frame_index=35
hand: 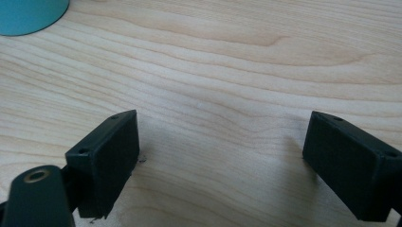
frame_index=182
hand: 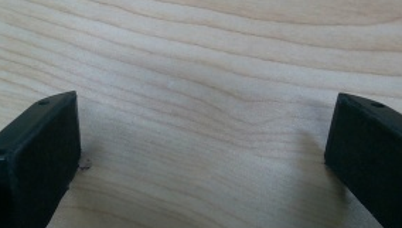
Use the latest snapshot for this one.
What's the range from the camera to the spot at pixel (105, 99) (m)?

Approximately 0.107 m

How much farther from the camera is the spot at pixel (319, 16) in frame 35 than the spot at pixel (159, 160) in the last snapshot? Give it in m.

0.047 m

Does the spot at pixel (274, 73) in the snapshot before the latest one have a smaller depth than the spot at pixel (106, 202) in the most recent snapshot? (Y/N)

N

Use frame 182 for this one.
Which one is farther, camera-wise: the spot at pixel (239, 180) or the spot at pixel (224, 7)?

The spot at pixel (224, 7)

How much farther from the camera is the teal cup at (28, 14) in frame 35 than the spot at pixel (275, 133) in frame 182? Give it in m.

0.026 m

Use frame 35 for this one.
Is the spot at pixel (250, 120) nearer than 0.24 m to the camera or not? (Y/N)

Y

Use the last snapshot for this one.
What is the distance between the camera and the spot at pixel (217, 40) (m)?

Approximately 0.122 m

